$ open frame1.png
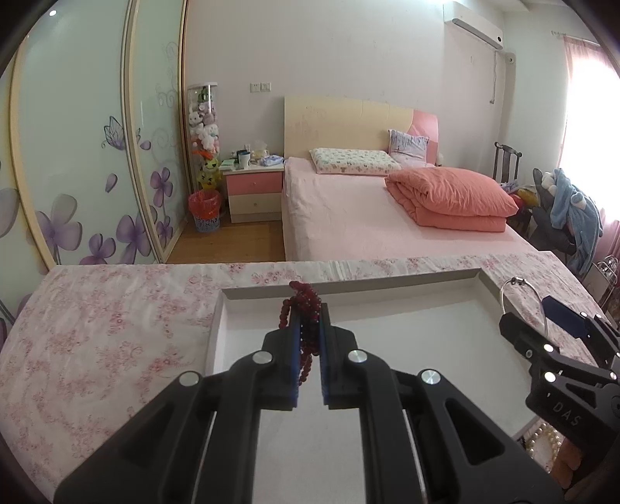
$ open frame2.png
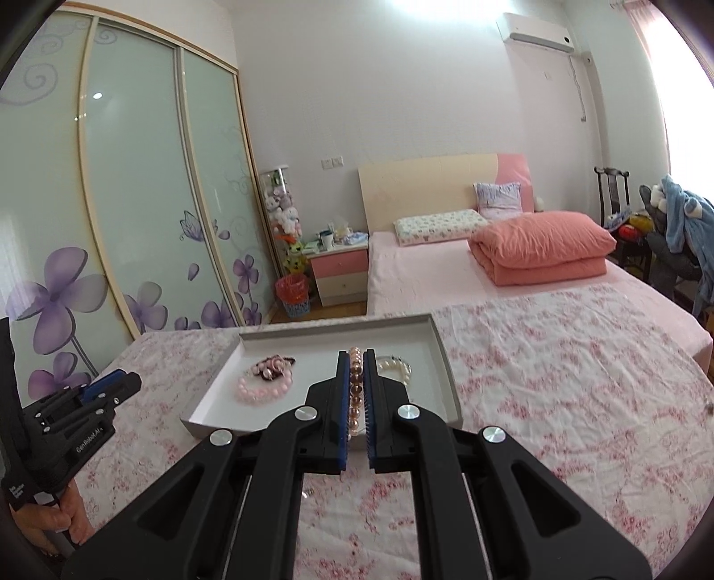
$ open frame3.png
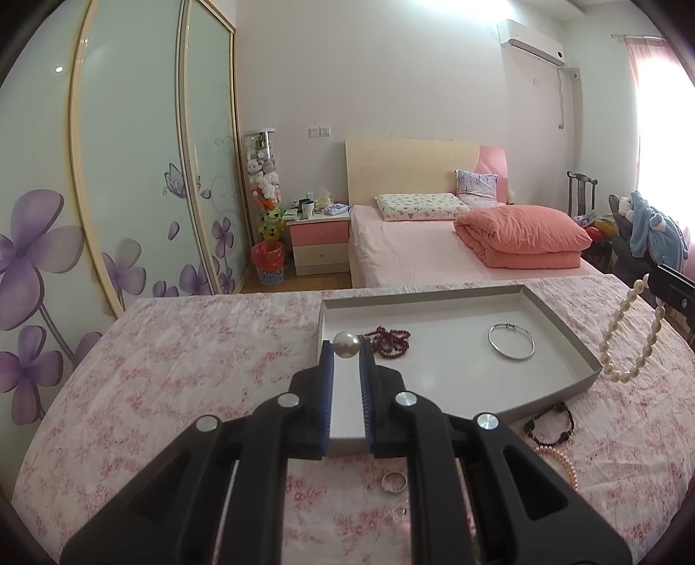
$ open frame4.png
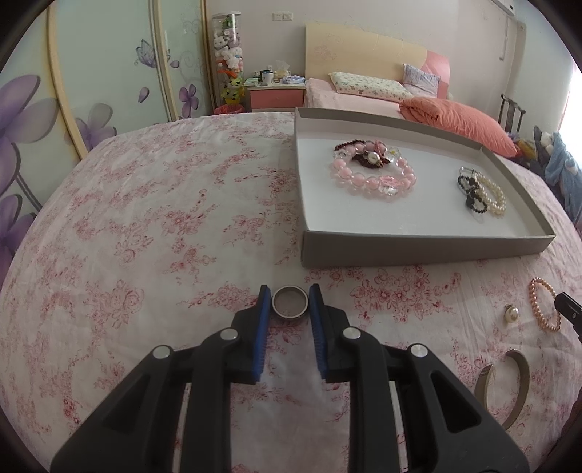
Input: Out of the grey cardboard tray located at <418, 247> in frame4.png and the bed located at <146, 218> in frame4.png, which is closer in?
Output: The grey cardboard tray.
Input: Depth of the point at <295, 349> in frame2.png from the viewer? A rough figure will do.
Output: Around 0.43 meters.
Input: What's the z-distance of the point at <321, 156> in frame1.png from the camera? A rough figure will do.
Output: Around 1.66 meters.
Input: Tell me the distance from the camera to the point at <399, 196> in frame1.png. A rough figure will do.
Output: Around 1.30 meters.
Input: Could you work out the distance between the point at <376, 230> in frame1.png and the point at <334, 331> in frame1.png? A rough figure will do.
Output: Around 0.98 meters.
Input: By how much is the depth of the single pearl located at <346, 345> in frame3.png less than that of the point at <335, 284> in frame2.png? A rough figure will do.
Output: 2.02 meters.
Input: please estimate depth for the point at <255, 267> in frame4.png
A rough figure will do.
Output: Around 0.14 meters.
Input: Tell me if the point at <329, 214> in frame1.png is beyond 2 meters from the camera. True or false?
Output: False.
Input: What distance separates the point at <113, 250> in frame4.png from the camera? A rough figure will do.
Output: Around 0.15 meters.
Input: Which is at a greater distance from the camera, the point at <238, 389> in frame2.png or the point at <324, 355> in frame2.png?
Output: The point at <324, 355> in frame2.png.
